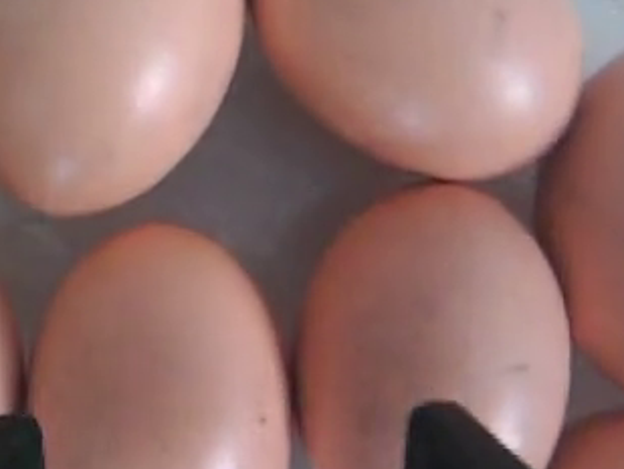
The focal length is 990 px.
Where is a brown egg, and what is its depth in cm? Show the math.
Pixel: (431, 304)
Edge pixels: (304, 425), (554, 280)
Apparent size = √((554 - 304)² + (425 - 280)²) = 289 px
Real size ≈ 4.5 cm
Distance = focal length × real size / apparent size = 990 × 4.5 / 289 = 15.4 cm
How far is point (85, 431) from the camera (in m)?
0.14
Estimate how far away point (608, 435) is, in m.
0.16
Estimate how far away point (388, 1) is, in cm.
14.3
